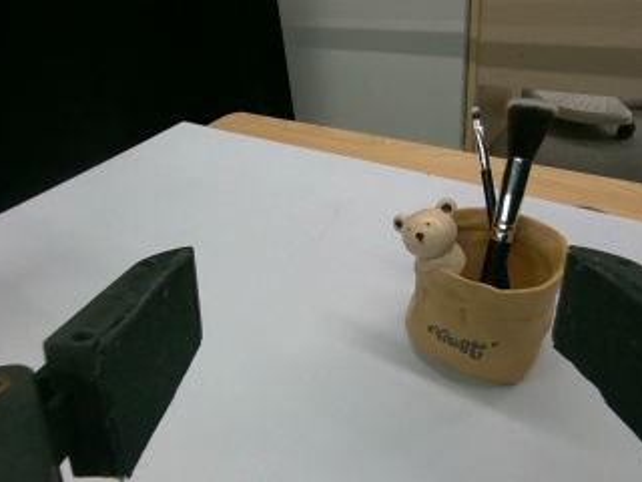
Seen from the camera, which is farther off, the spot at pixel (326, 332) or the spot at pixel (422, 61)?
spot at pixel (422, 61)
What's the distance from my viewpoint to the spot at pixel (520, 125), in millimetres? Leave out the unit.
224
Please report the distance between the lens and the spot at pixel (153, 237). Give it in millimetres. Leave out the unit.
423
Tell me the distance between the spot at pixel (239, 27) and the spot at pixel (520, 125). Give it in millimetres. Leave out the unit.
1446
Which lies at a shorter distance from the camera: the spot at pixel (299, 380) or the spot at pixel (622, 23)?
spot at pixel (299, 380)
